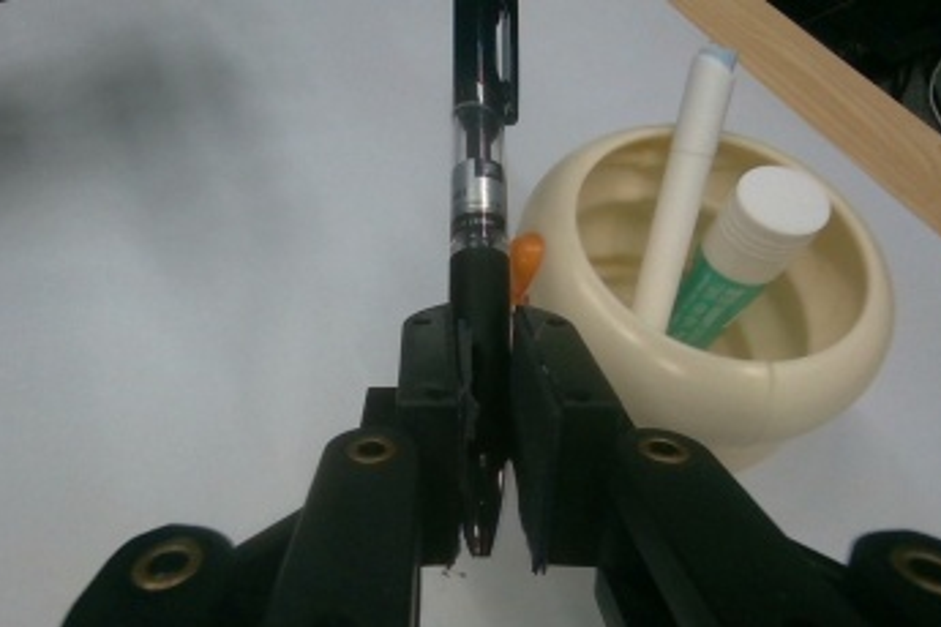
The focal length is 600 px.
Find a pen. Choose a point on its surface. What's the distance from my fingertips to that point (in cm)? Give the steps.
Where the fingertips would meet: at (471, 361), depth ≈ 11.2 cm
Pen: at (478, 208), depth ≈ 12.1 cm
Ahead = object depth - fingertip depth = 12.1 - 11.2 = 0.9 cm
Right of the fingertips ≈ 0.2 cm
Down from the fingertips ≈ -3.1 cm
Distance = sqrt(ahead^2 + right^2 + down^2) = sqrt(0.9^2 + 0.2^2 + (-3.1)^2) = 3.2 cm
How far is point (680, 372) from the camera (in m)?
0.139
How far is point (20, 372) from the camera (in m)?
0.238
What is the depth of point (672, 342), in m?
0.141
